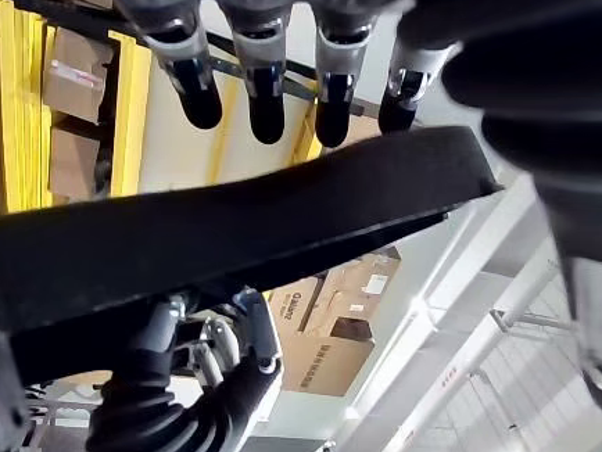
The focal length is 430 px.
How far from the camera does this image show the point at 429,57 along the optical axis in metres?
0.15

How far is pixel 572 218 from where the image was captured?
0.08 m

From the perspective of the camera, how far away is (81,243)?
12.3 centimetres

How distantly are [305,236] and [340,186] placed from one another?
23mm

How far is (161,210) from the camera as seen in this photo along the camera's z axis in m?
0.13

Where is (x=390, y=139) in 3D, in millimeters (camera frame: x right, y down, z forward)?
(33, -32, 165)

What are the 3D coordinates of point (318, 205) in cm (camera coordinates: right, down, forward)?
(0.6, -0.7, 14.9)

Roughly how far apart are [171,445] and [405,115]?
212mm

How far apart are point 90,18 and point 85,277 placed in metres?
1.31

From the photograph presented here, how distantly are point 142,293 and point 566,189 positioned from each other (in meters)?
0.11

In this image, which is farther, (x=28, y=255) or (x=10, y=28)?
(x=10, y=28)

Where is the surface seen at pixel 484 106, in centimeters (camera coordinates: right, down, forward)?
(3.9, -2.5, 9.4)

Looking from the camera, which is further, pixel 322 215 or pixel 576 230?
pixel 322 215

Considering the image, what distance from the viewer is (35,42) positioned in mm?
1208

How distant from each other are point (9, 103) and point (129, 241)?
1.41 metres

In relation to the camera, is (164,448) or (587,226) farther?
(164,448)

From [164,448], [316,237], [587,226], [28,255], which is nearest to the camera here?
[587,226]

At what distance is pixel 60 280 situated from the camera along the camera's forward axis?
0.12 m

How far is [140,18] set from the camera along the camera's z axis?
4.15 inches

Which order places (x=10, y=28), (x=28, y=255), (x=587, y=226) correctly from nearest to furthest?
(x=587, y=226) → (x=28, y=255) → (x=10, y=28)

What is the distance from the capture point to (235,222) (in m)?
0.14

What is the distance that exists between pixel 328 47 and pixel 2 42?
4.346 ft

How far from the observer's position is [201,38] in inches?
5.18
